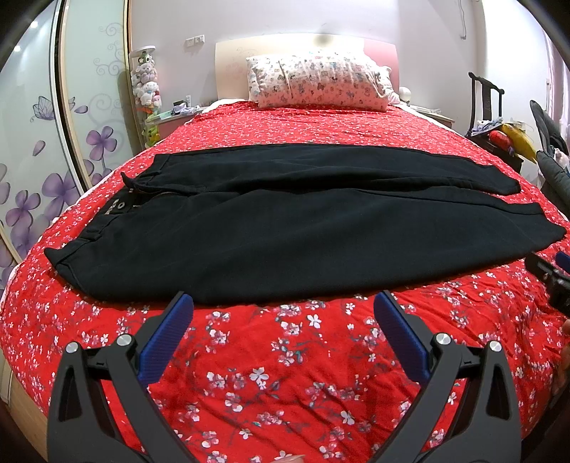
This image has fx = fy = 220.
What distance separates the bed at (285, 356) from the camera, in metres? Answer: 0.114 metres
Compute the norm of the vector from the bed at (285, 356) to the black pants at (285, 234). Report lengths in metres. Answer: 0.114 metres
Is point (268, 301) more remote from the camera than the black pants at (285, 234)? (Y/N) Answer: N
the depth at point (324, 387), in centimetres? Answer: 10.0 centimetres
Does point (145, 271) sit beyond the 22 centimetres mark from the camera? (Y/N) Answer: N
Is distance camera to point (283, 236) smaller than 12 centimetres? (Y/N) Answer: N
